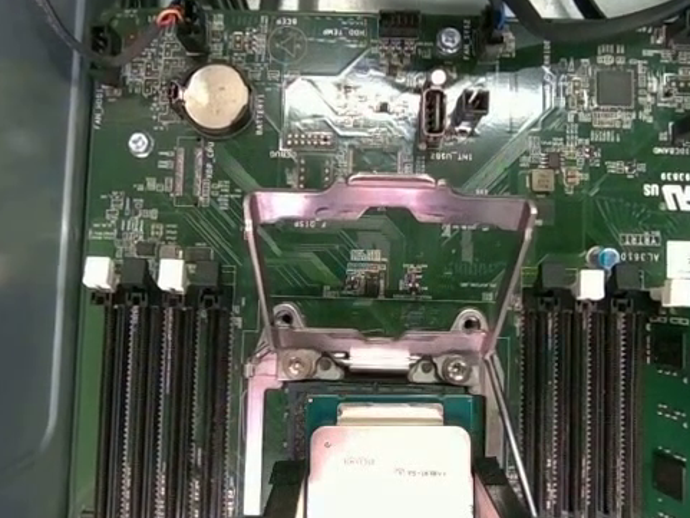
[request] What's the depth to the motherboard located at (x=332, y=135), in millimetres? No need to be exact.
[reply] 175 mm.
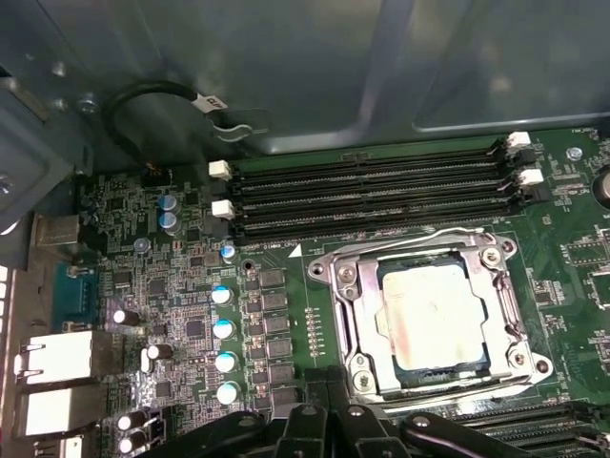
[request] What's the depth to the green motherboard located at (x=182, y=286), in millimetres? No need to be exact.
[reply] 175 mm.
